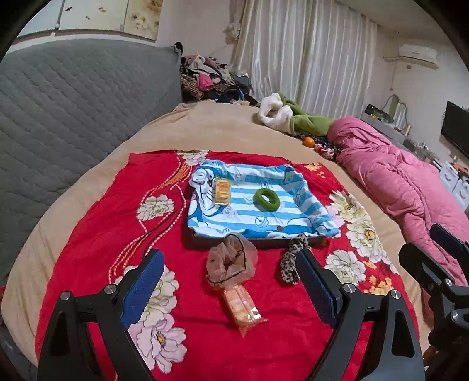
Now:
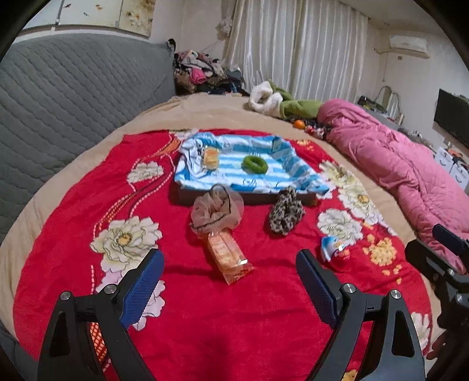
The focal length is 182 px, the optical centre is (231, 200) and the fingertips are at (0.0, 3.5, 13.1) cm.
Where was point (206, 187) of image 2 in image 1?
[220, 233]
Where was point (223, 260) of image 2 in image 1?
[239, 316]
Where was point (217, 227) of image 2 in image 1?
[232, 281]
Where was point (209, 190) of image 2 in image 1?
[223, 239]
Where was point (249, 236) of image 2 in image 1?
[261, 286]
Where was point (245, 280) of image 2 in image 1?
[257, 329]
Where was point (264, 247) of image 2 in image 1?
[275, 297]
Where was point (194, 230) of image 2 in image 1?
[210, 283]
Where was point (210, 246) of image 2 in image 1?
[227, 300]
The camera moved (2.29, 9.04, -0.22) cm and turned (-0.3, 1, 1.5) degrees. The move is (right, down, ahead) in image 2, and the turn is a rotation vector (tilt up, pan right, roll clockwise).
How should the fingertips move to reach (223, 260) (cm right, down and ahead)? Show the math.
In image 1: (239, 316)
Lens distortion: too large to triangulate
Depth ≈ 23.3 cm
Right of the camera ≈ -1.1 cm
Down from the camera ≈ 8.0 cm
Offset = (right, down, depth) - fingertips = (-1.1, 8.0, 23.3) - (0.0, 3.5, 13.1) = (-1.1, 4.5, 10.2) cm
If I closed now, would that point be between the fingertips? no
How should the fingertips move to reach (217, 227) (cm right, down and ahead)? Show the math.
In image 1: (232, 281)
Lens distortion: too large to triangulate
Depth ≈ 27.8 cm
Right of the camera ≈ -2.3 cm
Down from the camera ≈ 4.1 cm
Offset = (right, down, depth) - fingertips = (-2.3, 4.1, 27.8) - (0.0, 3.5, 13.1) = (-2.3, 0.6, 14.7) cm
If I closed now, would that point be between the fingertips? no
